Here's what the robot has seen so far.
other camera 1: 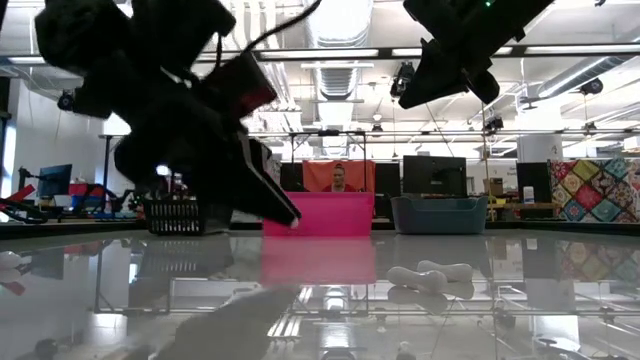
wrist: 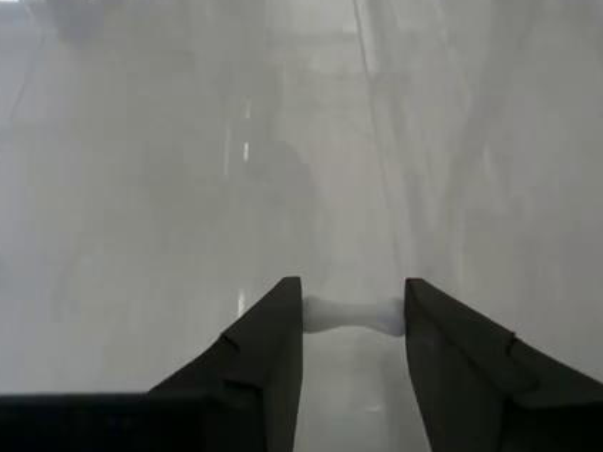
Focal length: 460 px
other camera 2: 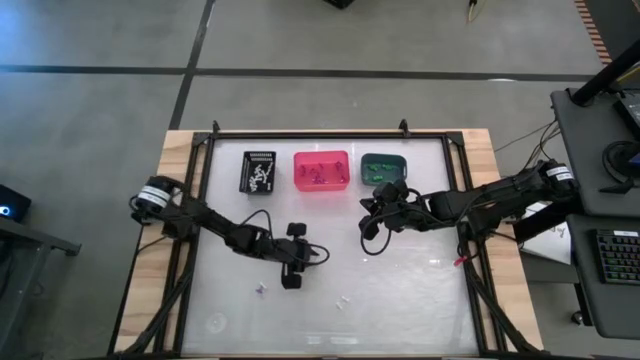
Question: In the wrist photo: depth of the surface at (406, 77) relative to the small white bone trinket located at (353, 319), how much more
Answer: 4.5 cm

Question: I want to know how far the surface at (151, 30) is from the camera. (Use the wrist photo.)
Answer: 19.4 cm

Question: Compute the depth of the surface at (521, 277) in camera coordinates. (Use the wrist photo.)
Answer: 12.9 cm

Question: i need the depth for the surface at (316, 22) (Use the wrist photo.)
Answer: 18.9 cm

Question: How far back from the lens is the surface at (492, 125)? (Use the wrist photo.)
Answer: 15.7 cm

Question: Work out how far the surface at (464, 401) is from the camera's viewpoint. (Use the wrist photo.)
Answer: 7.1 cm

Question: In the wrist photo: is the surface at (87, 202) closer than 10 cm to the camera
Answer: no

